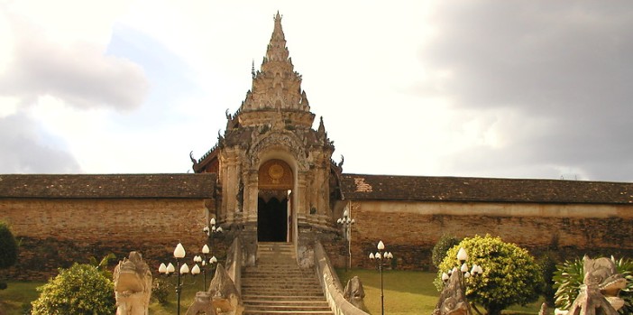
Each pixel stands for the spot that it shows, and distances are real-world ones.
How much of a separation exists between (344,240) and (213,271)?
6095 millimetres

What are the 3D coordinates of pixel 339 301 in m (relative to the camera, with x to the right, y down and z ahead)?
(0.71, 4.41, 22.94)

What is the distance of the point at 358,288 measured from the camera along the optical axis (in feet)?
76.2

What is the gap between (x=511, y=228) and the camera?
33.6 metres

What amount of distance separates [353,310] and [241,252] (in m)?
9.17

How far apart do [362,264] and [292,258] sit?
3.53m

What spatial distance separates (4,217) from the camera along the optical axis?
3083 cm

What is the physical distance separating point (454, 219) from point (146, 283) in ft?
67.3

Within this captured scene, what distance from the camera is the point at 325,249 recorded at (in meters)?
31.2

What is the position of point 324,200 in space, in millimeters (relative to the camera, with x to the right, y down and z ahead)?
(341, 1926, 33219)

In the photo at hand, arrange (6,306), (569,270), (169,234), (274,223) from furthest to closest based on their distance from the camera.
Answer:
1. (274,223)
2. (169,234)
3. (6,306)
4. (569,270)

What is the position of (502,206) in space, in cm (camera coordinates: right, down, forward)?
(841, 220, 3372)

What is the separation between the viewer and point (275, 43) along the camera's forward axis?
37.8 m

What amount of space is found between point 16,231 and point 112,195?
4092mm

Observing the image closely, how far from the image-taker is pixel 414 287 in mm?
28469

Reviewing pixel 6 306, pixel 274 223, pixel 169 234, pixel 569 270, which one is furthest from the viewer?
pixel 274 223

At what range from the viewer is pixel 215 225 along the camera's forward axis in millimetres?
32406

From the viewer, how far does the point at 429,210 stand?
3334 centimetres

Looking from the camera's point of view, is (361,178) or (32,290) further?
(361,178)

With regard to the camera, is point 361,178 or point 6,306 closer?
point 6,306

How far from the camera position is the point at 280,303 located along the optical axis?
25.2 m

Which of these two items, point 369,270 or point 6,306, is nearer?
point 6,306

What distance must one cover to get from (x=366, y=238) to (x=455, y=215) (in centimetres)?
428
